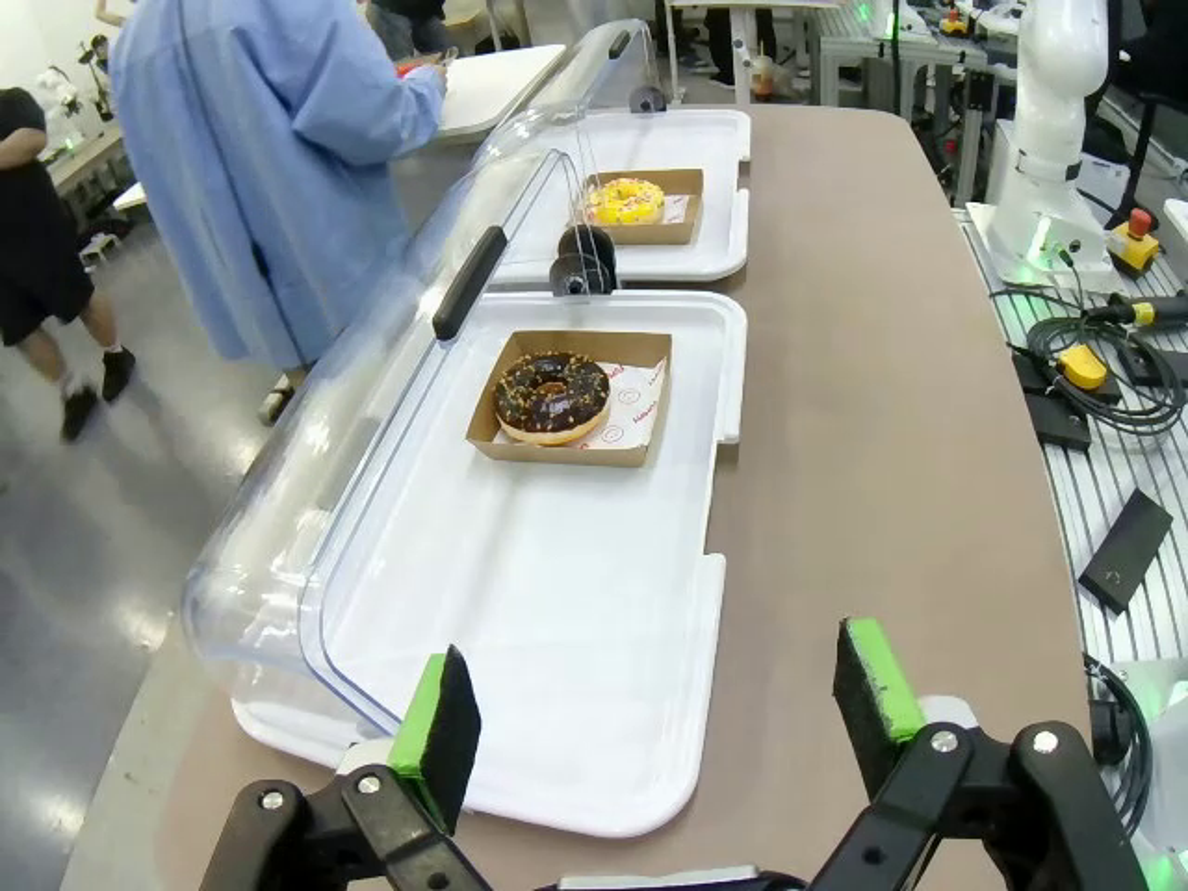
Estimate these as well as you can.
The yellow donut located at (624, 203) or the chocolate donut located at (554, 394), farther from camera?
The yellow donut.

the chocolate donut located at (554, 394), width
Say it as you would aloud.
Four inches.

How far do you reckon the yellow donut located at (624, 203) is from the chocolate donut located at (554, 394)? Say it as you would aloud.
Twelve inches.

